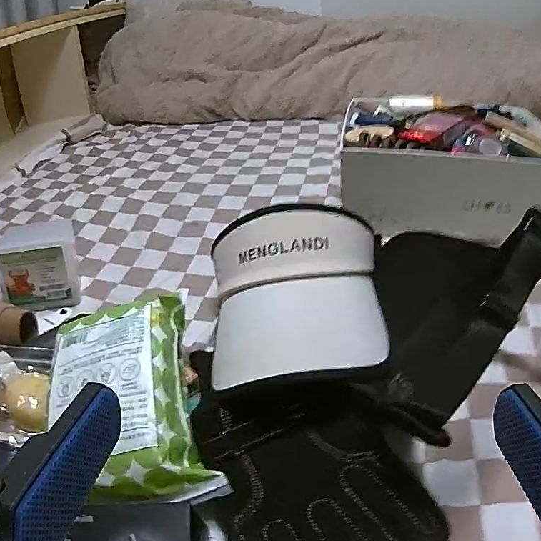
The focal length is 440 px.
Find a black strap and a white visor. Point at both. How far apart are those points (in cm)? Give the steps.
Black strap: at (514, 298), depth ≈ 26.1 cm
White visor: at (299, 312), depth ≈ 33.6 cm
Offset in the image plane ≈ 13.9 cm
Depth offset = 33.6 - 26.1 = 7.5 cm
Total distance = √(offset in the image plane² + depth offset²) = √(13.9² + 7.5²) = 15.8 cm
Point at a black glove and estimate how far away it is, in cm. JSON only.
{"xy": [328, 527], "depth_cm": 22.2}
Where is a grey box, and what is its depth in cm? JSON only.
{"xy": [449, 189], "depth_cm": 50.0}
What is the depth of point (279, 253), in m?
0.37
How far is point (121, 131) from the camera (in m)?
0.93
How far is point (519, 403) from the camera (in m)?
0.10
